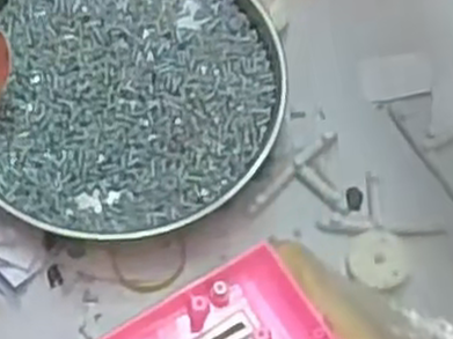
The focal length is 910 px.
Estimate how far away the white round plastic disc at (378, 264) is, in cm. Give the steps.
Opposite edges: (346, 260), (409, 260)
Physical span ≈ 2.4 cm
Apparent span = 409 - 346 = 63 px
Distance from the camera = focal length · physical span / apparent span = 910 · 2.4 / 63 = 34.7 cm
